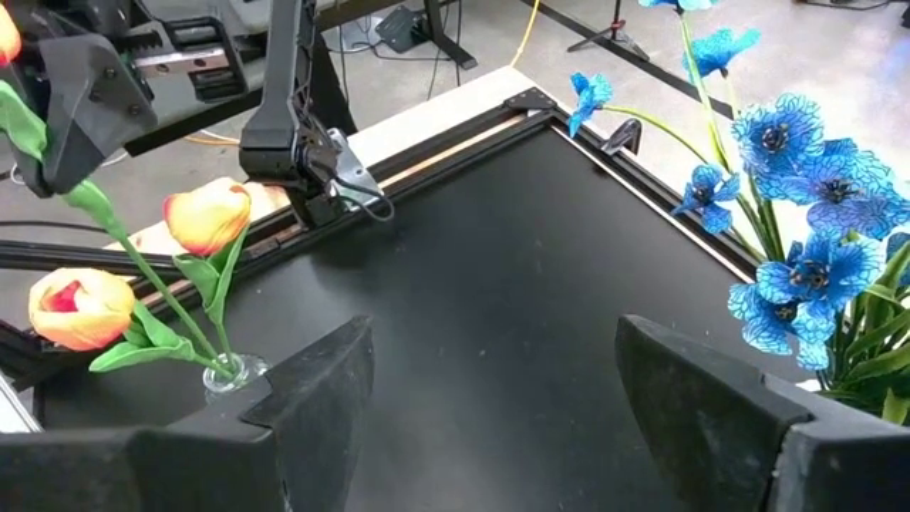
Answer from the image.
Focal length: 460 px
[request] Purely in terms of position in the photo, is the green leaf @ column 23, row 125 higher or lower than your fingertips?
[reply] higher
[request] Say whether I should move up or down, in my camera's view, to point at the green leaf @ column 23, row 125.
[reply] up
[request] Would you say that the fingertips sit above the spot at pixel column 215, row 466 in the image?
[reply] yes
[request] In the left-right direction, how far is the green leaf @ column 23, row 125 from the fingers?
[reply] left: 20.9 cm
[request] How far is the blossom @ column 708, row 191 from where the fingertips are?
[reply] roughly 17.2 cm
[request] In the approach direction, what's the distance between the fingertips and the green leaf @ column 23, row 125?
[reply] roughly 11.7 cm
